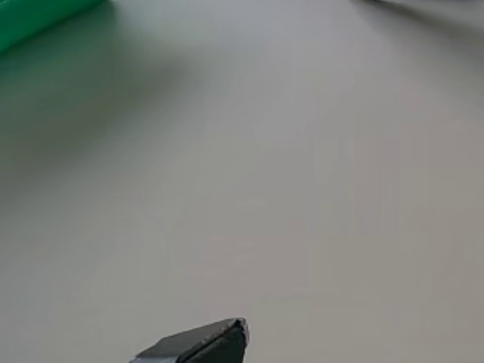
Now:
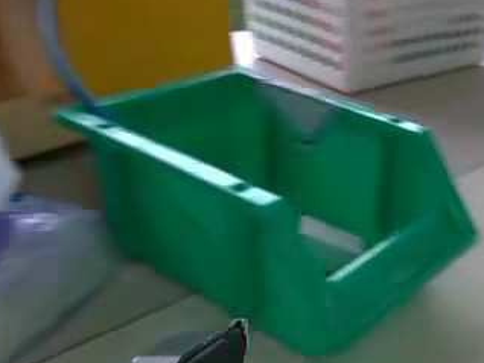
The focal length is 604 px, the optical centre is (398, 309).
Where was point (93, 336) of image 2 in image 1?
out of view
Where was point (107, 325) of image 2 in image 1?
out of view
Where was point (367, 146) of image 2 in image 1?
out of view
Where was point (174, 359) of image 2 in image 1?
on the gripper
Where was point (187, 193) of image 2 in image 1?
out of view
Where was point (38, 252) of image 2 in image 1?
out of view
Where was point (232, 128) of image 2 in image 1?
out of view
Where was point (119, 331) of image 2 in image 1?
out of view
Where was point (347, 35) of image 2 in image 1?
out of view
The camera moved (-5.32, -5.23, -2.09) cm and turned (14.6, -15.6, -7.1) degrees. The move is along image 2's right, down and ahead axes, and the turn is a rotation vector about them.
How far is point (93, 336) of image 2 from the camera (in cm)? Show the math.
In image 1: out of view, so can't triangulate
Depth by eye ≈ 27.7 cm
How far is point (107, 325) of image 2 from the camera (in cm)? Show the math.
In image 1: out of view, so can't triangulate
Depth by eye ≈ 28.2 cm
